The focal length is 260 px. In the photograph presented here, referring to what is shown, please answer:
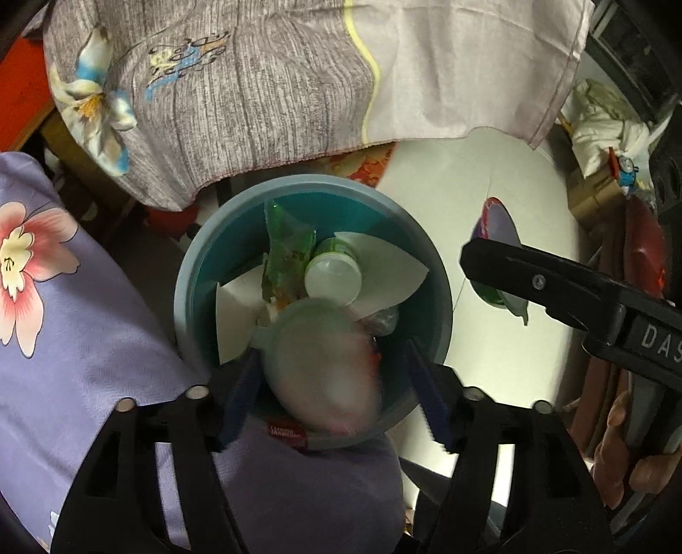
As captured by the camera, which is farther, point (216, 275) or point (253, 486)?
point (216, 275)

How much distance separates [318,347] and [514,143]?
1508mm

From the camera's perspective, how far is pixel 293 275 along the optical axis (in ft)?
0.756

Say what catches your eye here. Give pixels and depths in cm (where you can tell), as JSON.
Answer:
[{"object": "purple flowered cushion", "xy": [64, 320]}, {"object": "teal trash bin", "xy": [188, 298], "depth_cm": 18.3}, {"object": "translucent plastic cup", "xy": [324, 367], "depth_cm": 10.5}, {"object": "green wrapper", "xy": [281, 243], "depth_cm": 21.9}, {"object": "small bottle", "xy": [333, 277], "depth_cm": 23.9}]

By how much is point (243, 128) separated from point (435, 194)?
0.733 m

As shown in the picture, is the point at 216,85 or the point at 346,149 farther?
the point at 346,149

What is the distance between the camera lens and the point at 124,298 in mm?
150

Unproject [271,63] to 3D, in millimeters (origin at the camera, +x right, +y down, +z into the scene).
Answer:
(-66, -229, 205)

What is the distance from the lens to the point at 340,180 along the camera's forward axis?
0.230 m

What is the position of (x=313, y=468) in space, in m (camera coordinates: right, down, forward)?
(-0.012, 0.118, 0.130)

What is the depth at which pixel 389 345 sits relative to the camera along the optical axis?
0.847 feet

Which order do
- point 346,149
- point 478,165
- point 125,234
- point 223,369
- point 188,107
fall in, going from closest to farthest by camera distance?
point 223,369, point 188,107, point 346,149, point 125,234, point 478,165

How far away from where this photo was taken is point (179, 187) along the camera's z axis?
27.3 centimetres

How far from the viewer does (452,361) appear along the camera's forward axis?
61.6 cm

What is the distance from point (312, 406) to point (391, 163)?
85.4cm

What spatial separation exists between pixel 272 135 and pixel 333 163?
504mm

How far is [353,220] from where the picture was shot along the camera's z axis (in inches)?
10.38

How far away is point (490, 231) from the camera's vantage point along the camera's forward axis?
4.34 inches
